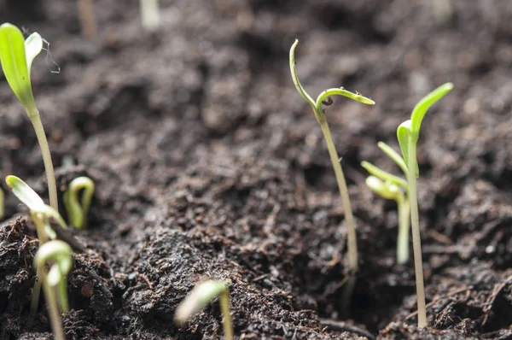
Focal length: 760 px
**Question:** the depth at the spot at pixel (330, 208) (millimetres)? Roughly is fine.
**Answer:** approx. 175 millimeters

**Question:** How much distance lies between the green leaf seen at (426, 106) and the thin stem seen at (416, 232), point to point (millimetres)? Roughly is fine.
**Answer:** approx. 24 millimeters

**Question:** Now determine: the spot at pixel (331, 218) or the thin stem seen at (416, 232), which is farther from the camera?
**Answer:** the spot at pixel (331, 218)

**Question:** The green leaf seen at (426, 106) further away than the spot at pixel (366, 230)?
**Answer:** nope

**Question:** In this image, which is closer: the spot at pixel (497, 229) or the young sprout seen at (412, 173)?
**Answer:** the young sprout seen at (412, 173)

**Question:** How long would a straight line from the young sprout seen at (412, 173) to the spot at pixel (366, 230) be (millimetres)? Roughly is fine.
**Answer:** approx. 37 millimeters

